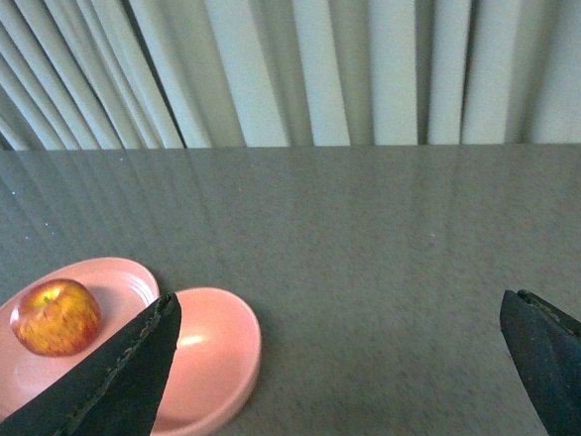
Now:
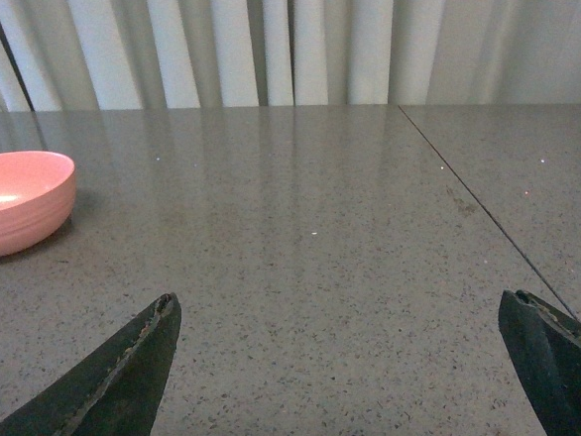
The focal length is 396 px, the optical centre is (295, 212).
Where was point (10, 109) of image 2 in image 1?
[166, 146]
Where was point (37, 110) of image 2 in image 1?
[189, 147]
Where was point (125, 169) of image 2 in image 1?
[288, 269]
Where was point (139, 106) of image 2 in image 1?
[285, 143]
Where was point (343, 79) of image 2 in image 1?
[527, 112]
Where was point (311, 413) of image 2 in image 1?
out of view
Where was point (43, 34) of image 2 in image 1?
[194, 78]
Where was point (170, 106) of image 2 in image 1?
[317, 144]
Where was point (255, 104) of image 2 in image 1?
[413, 142]
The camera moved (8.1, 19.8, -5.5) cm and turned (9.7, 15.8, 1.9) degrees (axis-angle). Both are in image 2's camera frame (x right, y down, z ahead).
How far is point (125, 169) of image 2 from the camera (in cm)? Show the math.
In image 1: (288, 269)
Lens distortion: small
Without the rotation = (288, 269) rotated by (-9.7, -15.8, -1.9) degrees = (176, 347)
Shift in y = 347 - 169 = 178 px
Pixels from centre = 347 - 212 = 135 px
Depth = (focal length * move down - pixels from centre * move ahead) / shift = (396 * 19.8 - 135 * (-5.5)) / 178 = (7840.8 - (-742.5)) / 178 = 8583.3 / 178 = 48.2 cm
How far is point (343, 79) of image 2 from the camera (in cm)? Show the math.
In image 1: (527, 112)
Lens distortion: small
Without the rotation = (527, 112) rotated by (-9.7, -15.8, -1.9) degrees = (392, 183)
Shift in y = 183 - 79 = 104 px
Pixels from centre = 183 - 212 = -29 px
Depth = (focal length * move down - pixels from centre * move ahead) / shift = (396 * 19.8 - (-29) * (-5.5)) / 104 = (7840.8 - 159.5) / 104 = 7681.3 / 104 = 73.9 cm
